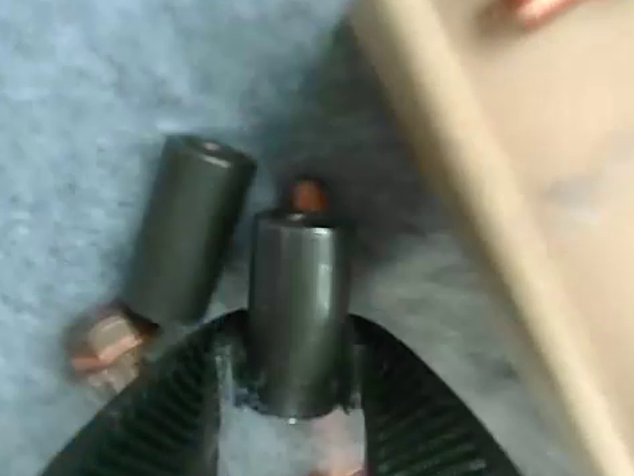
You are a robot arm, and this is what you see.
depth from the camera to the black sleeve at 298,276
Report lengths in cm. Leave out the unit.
9.4

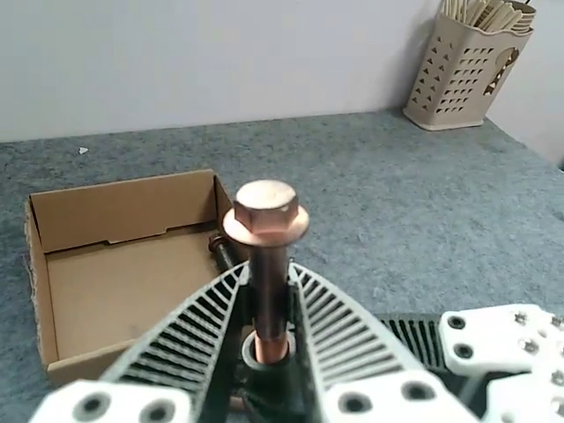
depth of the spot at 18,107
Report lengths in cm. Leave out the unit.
41.5

